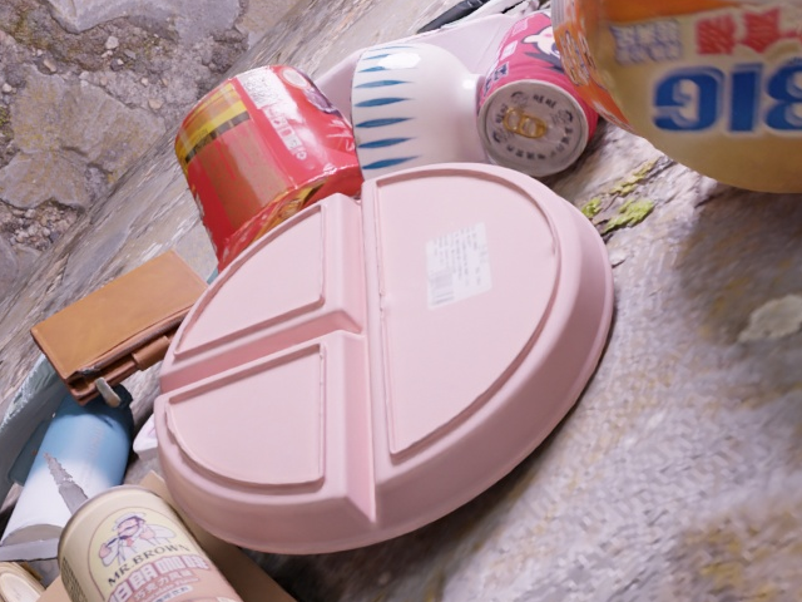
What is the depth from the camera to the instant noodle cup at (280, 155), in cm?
77.3
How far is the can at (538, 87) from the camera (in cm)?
66.1
